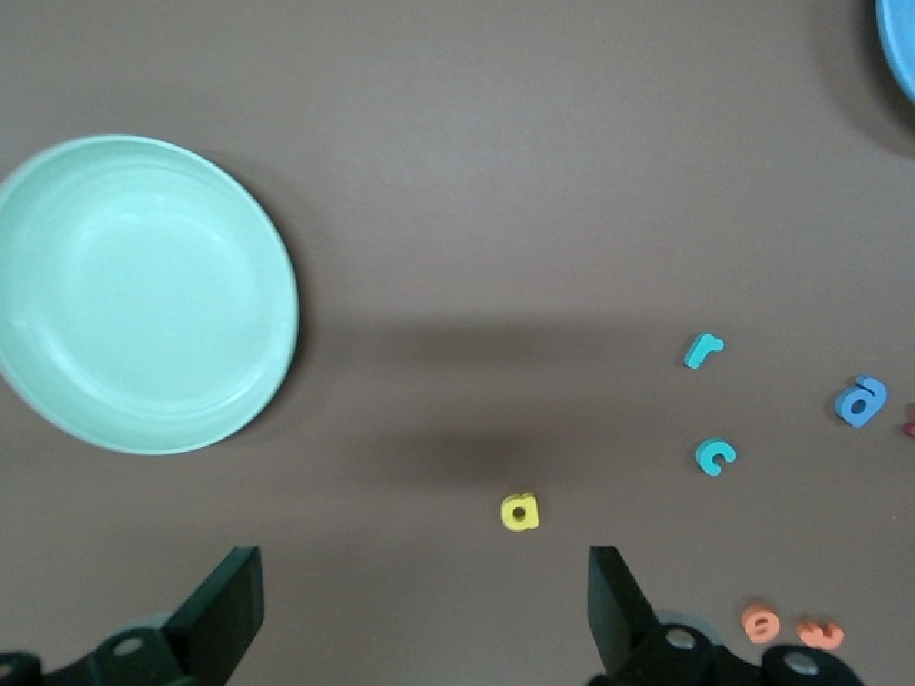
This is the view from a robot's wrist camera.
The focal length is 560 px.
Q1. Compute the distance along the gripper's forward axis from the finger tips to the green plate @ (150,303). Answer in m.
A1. 0.199 m

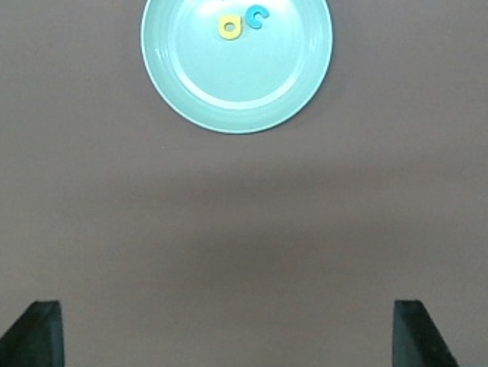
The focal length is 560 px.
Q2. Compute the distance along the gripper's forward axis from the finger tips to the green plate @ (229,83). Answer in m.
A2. 0.439 m

